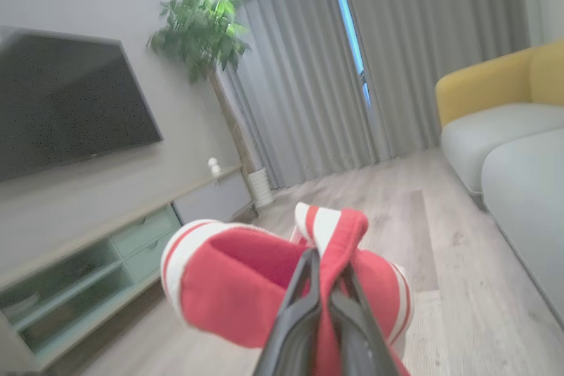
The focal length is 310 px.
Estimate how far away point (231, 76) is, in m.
3.424
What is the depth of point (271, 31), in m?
3.160
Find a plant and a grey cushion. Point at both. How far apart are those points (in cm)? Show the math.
Plant: at (199, 41), depth ≈ 250.9 cm
Grey cushion: at (473, 139), depth ≈ 153.9 cm
Difference across the image ≈ 208.8 cm
Depth difference = 250.9 - 153.9 = 97.0 cm
Distance = sqrt(difference across the image^2 + depth difference^2) = sqrt(208.8^2 + 97.0^2) = 230.2 cm
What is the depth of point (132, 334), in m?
1.501
